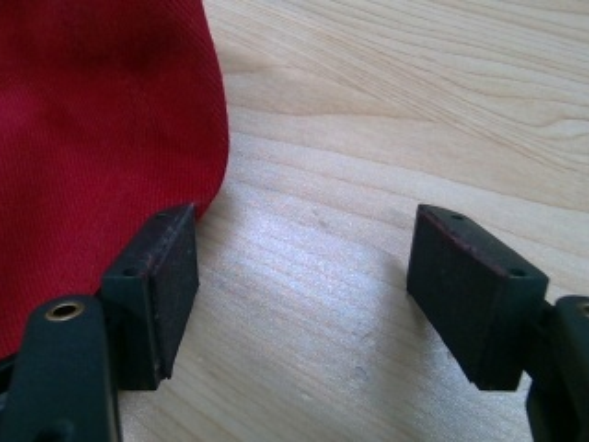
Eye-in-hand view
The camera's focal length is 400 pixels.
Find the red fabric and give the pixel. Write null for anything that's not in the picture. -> <48, 157>
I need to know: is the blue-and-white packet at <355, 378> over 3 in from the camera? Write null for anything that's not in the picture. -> null
